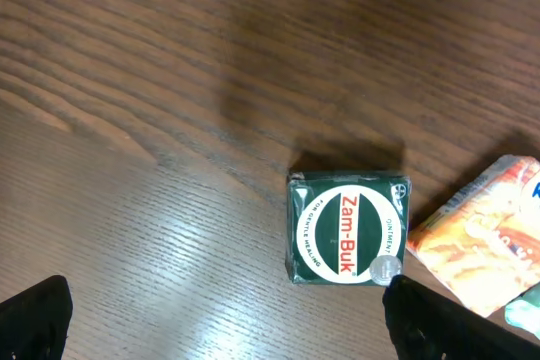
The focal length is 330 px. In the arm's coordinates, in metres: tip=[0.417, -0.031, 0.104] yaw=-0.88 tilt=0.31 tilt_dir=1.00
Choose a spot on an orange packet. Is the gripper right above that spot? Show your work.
Orange packet: at (476, 243)
Where the gripper would land: (240, 206)
Gap right in the image ≈ 0.123 m
Gap up in the image ≈ -0.008 m
Image right, in the arm's axes = (cos(yaw), sin(yaw)) = (cos(-0.88), sin(-0.88)) = (0.637, -0.771)
Image up, in the arm's axes = (-sin(yaw), cos(yaw)) = (0.771, 0.637)
Move = gap right × image right + gap up × image up = 0.123 × (0.637, -0.771) + (-0.008) × (0.771, 0.637) = (0.072, -0.100) m
Goal = tip + move = (0.417, -0.031) + (0.072, -0.100) = (0.489, -0.131) m
Distance to move = √(0.072² + (-0.100)²) = 0.123 m
Lined up (within 0.02 m)? 0.123 ≥ 0.02, so no
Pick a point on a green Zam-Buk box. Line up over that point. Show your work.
Green Zam-Buk box: at (347, 206)
Where the gripper would land: (240, 206)
Gap right in the image ≈ 0.057 m
Gap up in the image ≈ 0.008 m
Image right, in the arm's axes = (cos(yaw), sin(yaw)) = (cos(-0.88), sin(-0.88)) = (0.637, -0.771)
Image up, in the arm's axes = (-sin(yaw), cos(yaw)) = (0.771, 0.637)
Move = gap right × image right + gap up × image up = 0.057 × (0.637, -0.771) + 0.008 × (0.771, 0.637) = (0.042, -0.039) m
Goal = tip + move = (0.417, -0.031) + (0.042, -0.039) = (0.459, -0.070) m
Distance to move = √(0.042² + (-0.039)²) = 0.057 m
Lined up to begin with (within 0.02 m)? 0.057 ≥ 0.02, so no
